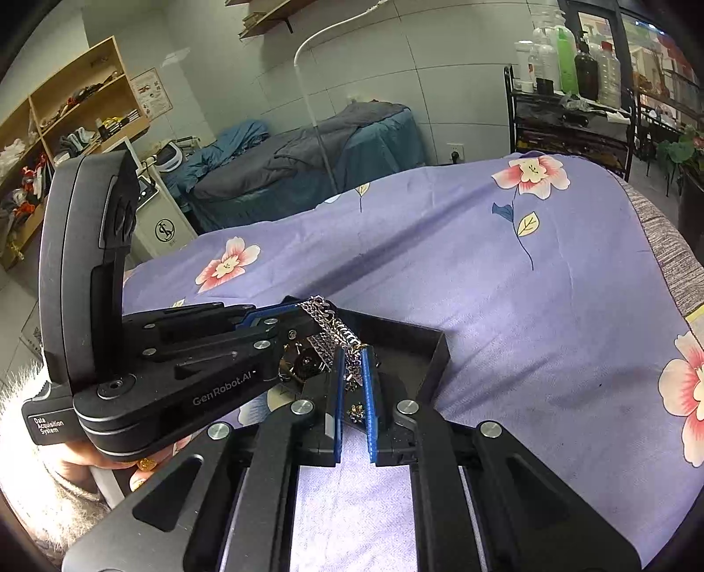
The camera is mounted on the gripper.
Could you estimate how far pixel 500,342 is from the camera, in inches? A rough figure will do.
8 inches
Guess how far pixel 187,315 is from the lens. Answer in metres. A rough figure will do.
0.14 metres
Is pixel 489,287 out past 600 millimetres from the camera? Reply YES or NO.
NO
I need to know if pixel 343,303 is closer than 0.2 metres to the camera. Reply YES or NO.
NO
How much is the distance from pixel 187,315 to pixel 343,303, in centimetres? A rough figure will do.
21 centimetres
